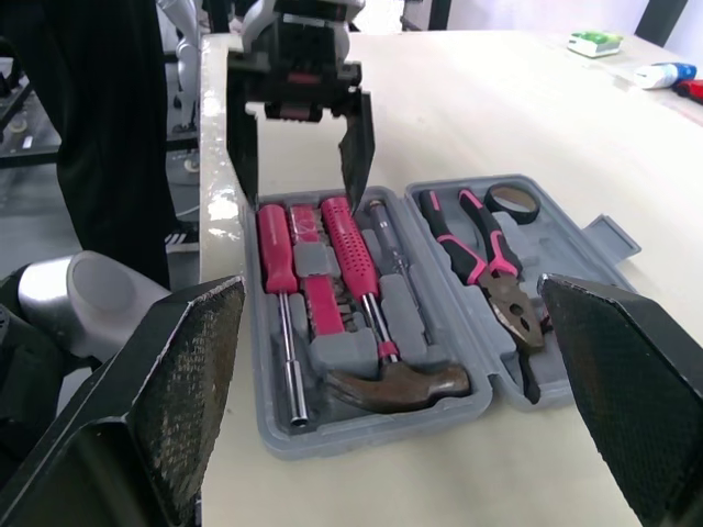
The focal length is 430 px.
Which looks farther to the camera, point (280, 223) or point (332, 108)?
point (280, 223)

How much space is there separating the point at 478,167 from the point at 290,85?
226mm

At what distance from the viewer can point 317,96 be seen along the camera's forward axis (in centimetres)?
25.2

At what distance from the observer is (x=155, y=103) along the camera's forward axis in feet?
2.780

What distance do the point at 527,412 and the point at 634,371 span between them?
183mm

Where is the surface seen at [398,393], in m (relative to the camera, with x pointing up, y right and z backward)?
(-0.068, 0.025, -0.224)

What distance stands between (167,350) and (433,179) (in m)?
0.352

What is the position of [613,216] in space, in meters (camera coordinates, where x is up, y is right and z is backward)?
(0.040, 0.223, -0.359)

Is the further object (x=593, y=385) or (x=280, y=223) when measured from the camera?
(x=280, y=223)

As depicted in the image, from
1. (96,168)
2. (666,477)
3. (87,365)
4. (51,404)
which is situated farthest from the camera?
(96,168)

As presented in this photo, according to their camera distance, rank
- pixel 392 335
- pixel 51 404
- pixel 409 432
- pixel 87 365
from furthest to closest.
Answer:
pixel 87 365
pixel 51 404
pixel 392 335
pixel 409 432

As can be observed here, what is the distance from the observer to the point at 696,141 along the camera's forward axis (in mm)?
477

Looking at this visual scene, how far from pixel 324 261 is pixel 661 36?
0.873 metres

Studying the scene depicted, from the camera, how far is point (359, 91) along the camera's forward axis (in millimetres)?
256

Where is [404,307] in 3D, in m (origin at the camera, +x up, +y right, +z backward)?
(-0.028, 0.033, -0.268)

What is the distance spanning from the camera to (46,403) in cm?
29.1

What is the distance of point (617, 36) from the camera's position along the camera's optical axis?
0.655 m

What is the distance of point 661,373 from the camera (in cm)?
6.1

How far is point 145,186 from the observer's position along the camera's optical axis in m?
0.877

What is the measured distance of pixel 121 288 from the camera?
0.388 metres

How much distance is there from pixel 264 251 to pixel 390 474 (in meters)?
0.163

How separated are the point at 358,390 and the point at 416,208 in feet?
0.528

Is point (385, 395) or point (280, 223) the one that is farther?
point (280, 223)
